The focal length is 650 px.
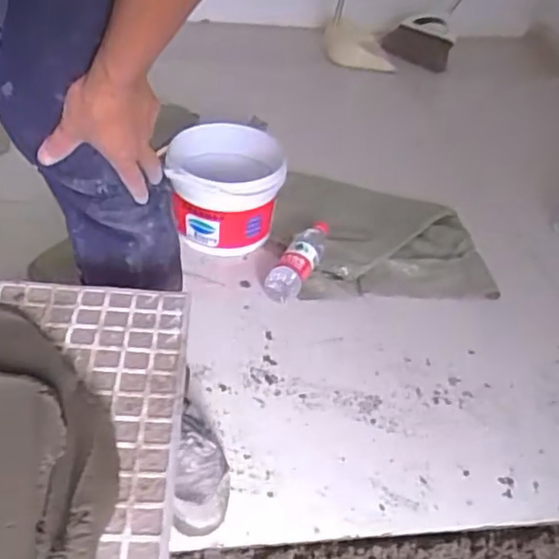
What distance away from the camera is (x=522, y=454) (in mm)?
1006

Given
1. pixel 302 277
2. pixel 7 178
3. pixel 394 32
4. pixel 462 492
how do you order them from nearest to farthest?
pixel 462 492 < pixel 302 277 < pixel 7 178 < pixel 394 32

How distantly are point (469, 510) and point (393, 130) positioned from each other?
5.140 feet

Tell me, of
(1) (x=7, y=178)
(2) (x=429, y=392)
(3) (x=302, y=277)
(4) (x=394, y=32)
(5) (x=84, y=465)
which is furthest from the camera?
(4) (x=394, y=32)

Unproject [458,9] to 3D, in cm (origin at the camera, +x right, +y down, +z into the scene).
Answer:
(56.8, -85.7, 213.3)

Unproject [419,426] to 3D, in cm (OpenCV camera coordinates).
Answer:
(22.0, 23.2, 101.5)

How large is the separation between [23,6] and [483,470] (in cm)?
83.9

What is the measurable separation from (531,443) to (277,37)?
1.628 metres

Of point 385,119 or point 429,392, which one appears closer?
point 429,392

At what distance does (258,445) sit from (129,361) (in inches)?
15.98

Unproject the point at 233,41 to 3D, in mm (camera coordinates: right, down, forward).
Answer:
(-154, -783, 2175)

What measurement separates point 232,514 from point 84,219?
43.6cm

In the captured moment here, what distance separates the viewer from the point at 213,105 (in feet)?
7.165

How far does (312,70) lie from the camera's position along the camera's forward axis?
87.33 inches

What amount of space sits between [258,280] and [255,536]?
522 millimetres

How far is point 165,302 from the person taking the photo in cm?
67.8

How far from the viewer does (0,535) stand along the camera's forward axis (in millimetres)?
452

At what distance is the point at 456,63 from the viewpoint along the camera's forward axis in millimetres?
2294

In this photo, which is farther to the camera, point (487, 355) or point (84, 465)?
point (487, 355)

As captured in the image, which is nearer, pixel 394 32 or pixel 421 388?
pixel 421 388

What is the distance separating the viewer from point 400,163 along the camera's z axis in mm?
2275

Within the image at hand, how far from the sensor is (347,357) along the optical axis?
1114 mm

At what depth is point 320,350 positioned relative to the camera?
111.5 centimetres
